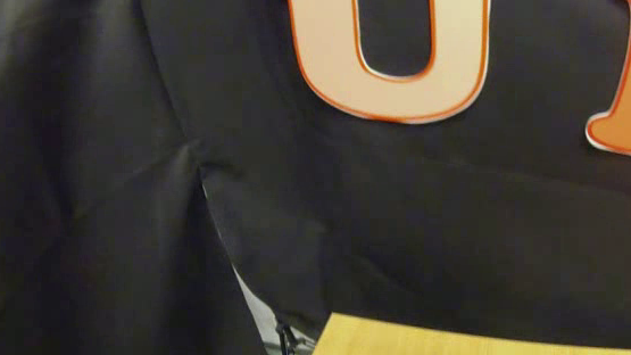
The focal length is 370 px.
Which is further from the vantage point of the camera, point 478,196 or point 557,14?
point 478,196

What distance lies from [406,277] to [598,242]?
1.233 ft

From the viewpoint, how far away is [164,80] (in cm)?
69.7

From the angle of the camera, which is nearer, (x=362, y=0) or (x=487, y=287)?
(x=362, y=0)

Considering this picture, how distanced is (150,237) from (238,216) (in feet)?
0.753

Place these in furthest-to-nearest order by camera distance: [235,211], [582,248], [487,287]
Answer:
1. [235,211]
2. [487,287]
3. [582,248]

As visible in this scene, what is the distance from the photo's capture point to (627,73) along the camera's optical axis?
304 mm

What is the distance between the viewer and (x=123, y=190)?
0.621 metres

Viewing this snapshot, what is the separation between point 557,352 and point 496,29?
57.4cm

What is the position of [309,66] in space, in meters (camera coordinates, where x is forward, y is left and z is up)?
(0.568, 0.016, 0.205)

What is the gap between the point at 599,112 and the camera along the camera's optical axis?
0.351 metres

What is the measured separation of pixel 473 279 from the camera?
22.90 inches

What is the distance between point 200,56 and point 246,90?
128 mm

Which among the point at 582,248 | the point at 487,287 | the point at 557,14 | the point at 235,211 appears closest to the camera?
the point at 557,14

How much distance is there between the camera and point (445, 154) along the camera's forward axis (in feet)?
1.673

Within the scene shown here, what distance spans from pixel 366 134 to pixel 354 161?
0.061m

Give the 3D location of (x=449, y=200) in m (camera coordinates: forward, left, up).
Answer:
(0.542, -0.210, -0.038)

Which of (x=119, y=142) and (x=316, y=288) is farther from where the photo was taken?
(x=316, y=288)

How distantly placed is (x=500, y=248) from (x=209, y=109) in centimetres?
62.2

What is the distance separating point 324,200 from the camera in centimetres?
70.4

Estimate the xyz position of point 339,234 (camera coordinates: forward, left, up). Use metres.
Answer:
(0.718, -0.047, -0.130)

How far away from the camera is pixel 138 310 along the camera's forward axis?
0.638 metres

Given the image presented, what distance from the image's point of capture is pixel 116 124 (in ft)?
1.968
